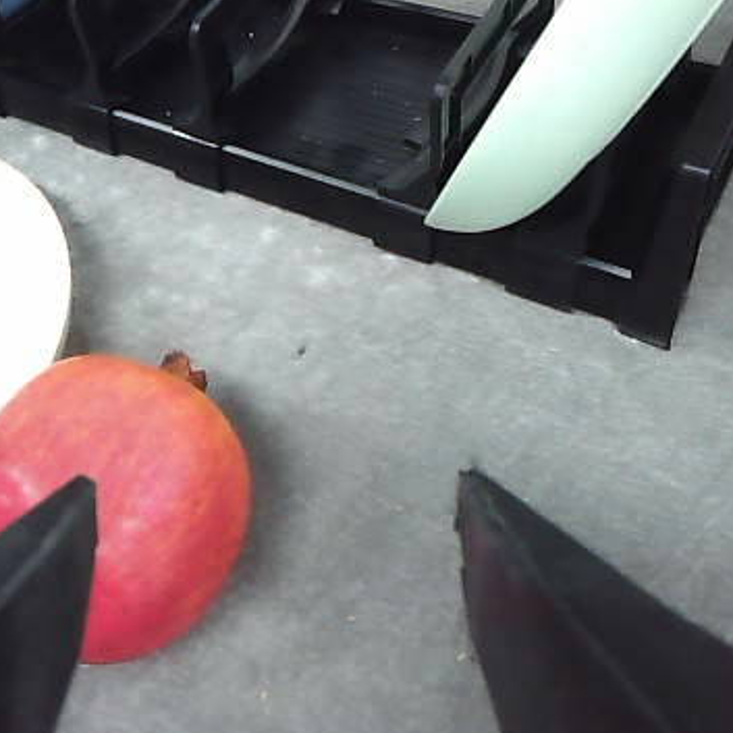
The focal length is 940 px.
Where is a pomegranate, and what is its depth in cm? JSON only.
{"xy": [119, 422], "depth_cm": 23.5}
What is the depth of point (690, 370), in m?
0.292
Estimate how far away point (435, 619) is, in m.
0.260
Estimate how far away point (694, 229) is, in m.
0.259
